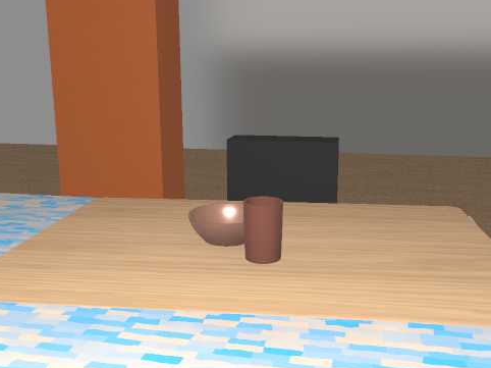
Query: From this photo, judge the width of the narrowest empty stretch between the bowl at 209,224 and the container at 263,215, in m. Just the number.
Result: 0.009
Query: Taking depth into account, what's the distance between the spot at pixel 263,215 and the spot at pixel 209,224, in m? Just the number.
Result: 0.076
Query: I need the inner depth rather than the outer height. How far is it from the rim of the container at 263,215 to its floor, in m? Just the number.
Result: 0.060
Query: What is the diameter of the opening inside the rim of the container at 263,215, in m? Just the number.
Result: 0.038
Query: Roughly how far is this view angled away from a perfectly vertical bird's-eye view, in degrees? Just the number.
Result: 77
